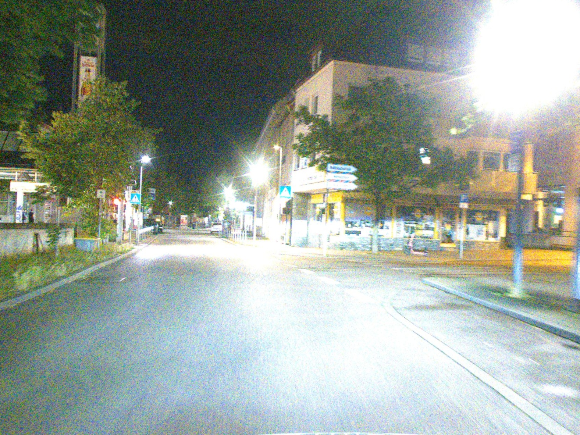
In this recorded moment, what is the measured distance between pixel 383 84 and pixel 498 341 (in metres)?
26.3

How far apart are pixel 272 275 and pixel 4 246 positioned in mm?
7721

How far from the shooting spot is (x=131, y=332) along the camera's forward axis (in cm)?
778

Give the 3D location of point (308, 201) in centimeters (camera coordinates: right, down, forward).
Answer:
(122, -99, 3933)

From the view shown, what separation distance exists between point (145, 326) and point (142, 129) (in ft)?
55.3

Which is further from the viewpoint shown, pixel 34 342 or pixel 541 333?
pixel 541 333

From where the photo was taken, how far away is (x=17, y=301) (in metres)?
9.75

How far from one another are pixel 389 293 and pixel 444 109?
23531mm

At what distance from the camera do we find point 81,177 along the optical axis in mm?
17102

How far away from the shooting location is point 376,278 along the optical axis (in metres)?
14.6

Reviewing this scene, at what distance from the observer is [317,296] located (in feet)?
37.4

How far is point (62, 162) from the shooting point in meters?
16.8

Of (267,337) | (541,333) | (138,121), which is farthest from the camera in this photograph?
(138,121)

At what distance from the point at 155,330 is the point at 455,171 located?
23.4 meters

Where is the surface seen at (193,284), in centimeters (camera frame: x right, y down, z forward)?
(-210, 140, 1308)

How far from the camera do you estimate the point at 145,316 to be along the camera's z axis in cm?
904

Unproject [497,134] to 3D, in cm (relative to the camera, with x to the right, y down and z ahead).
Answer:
(1146, -438, 3232)

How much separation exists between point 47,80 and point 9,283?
157 inches

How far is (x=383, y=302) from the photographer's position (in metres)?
10.5

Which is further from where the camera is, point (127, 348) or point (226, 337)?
point (226, 337)

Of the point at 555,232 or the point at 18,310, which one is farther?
the point at 555,232

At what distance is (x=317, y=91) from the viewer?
34.3 meters

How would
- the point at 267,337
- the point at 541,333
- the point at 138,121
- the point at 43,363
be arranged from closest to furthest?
1. the point at 43,363
2. the point at 267,337
3. the point at 541,333
4. the point at 138,121
